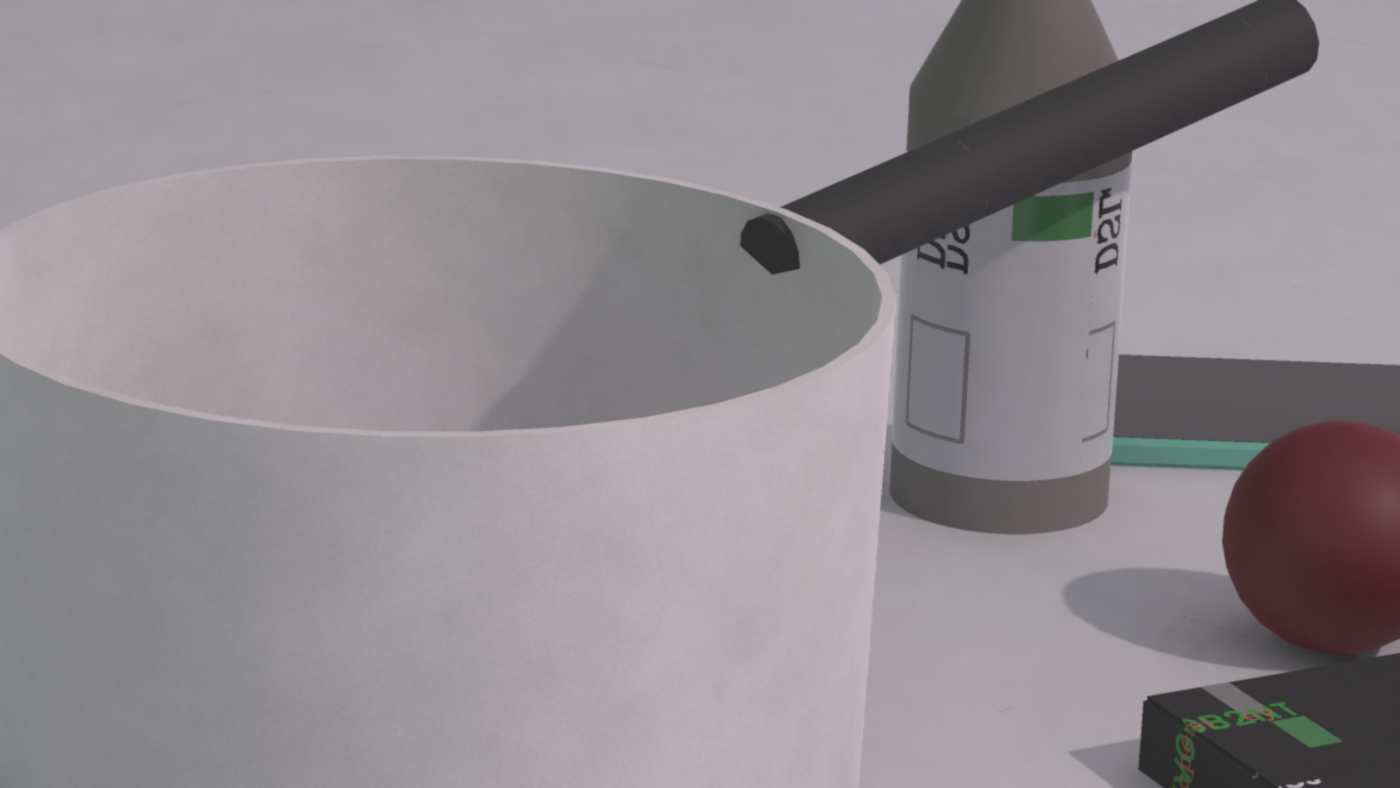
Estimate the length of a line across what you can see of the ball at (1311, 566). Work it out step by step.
Actual size ~ 5.4 cm
Edges: (1311, 424), (1311, 649)
Size in the image = 649 - 424 = 225 px
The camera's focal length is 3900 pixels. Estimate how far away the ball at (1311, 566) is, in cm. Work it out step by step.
Distance = focal length * actual size / size in the image = 3900 * 5.4 / 225 = 93.6 cm
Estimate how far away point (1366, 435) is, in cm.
93.5
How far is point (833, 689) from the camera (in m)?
0.817
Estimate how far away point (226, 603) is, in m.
0.756
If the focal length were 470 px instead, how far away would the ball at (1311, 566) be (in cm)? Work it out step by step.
Distance = focal length * actual size / size in the image = 470 * 5.4 / 225 = 11.3 cm
